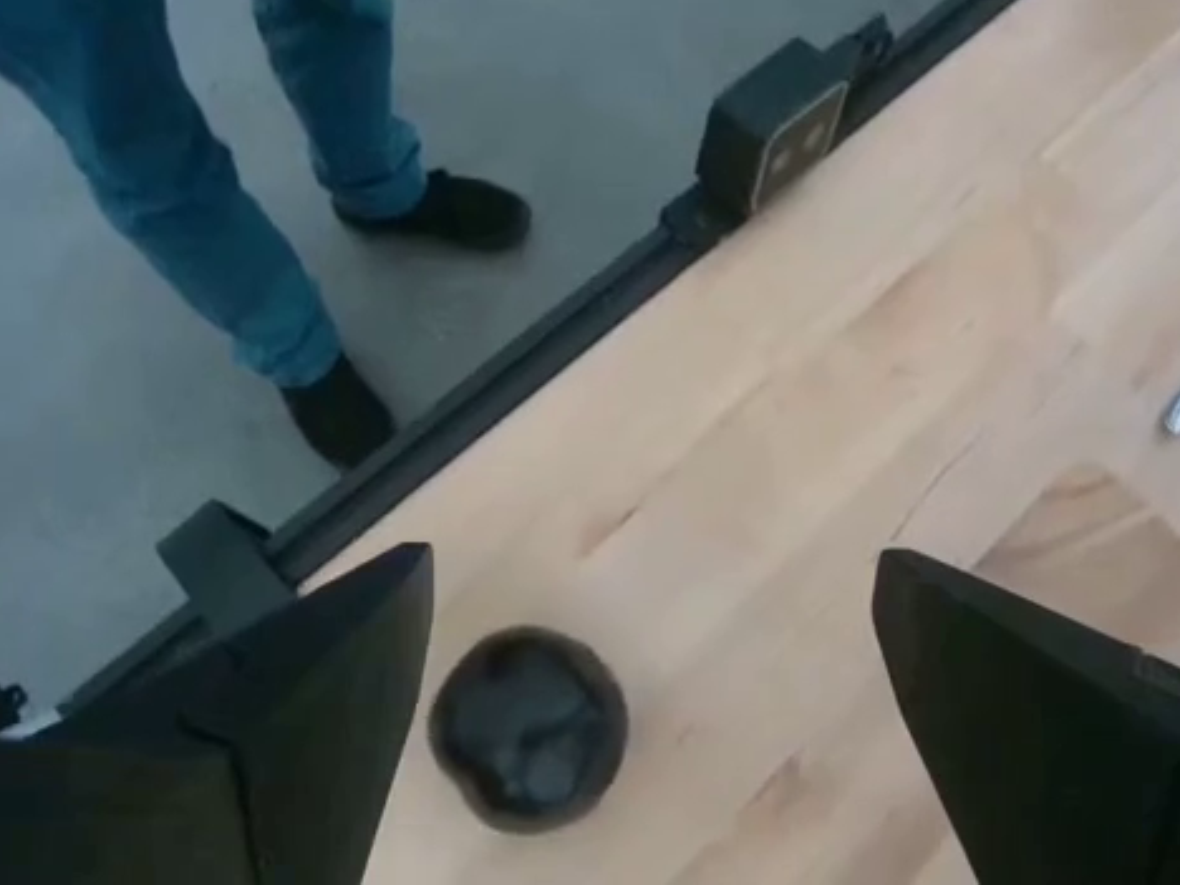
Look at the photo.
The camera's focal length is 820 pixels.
> I'd like the distance from the camera to the small blackish round fruit near x=528, y=724.
a: 38.7 cm
b: 22.0 cm
b
> What's the actual width across the small blackish round fruit near x=528, y=724?
a: 1.5 cm
b: 2.8 cm
c: 5.4 cm
d: 10.2 cm
c
